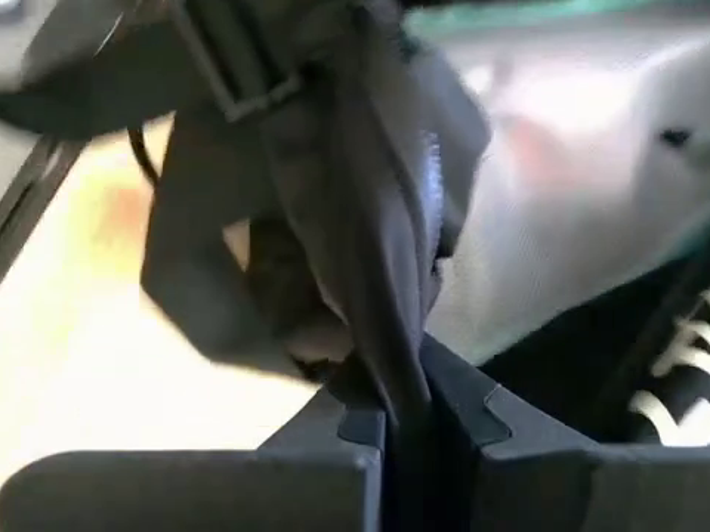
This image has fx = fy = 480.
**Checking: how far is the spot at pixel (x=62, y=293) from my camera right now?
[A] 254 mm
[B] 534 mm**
A

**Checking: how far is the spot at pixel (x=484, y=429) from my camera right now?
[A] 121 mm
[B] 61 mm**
B

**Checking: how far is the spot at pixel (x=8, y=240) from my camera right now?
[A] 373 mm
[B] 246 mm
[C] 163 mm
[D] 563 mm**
B

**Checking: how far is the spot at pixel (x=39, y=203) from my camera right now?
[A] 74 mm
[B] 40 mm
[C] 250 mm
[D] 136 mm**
C

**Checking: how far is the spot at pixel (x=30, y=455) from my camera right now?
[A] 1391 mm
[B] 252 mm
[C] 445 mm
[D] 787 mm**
B

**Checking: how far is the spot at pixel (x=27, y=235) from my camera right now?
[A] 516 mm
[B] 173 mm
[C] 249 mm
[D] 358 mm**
C

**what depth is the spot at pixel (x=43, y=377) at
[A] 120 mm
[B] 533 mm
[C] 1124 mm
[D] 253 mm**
D

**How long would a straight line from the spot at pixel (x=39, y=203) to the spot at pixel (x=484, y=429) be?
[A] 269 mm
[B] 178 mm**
A

